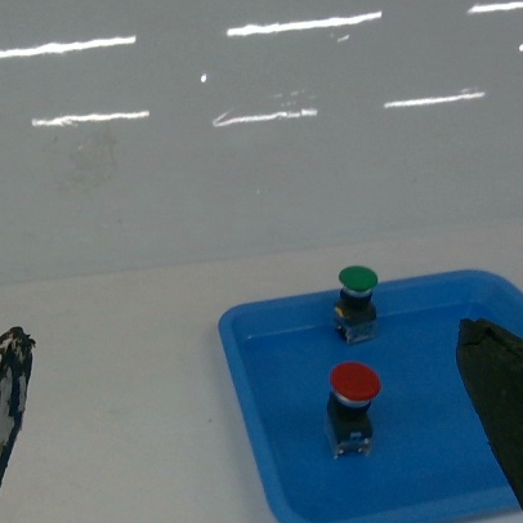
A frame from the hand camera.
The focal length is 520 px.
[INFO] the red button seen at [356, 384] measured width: 0.037 meters.
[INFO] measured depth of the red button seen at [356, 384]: 0.393 meters.
